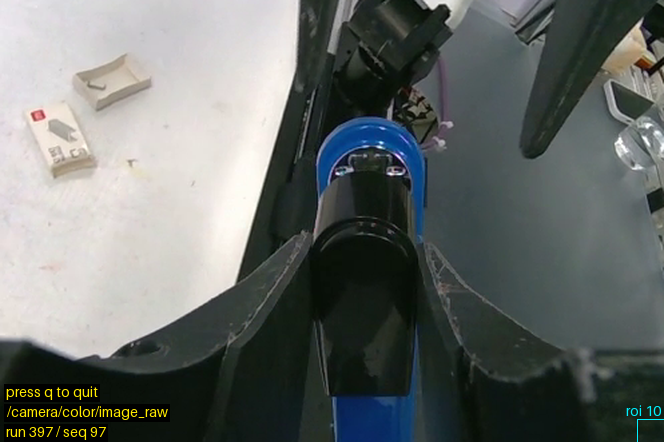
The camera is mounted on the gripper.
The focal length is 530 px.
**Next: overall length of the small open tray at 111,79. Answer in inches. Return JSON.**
{"value_in": 2.1}

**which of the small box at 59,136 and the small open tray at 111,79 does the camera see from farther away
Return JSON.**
{"value": "small open tray"}

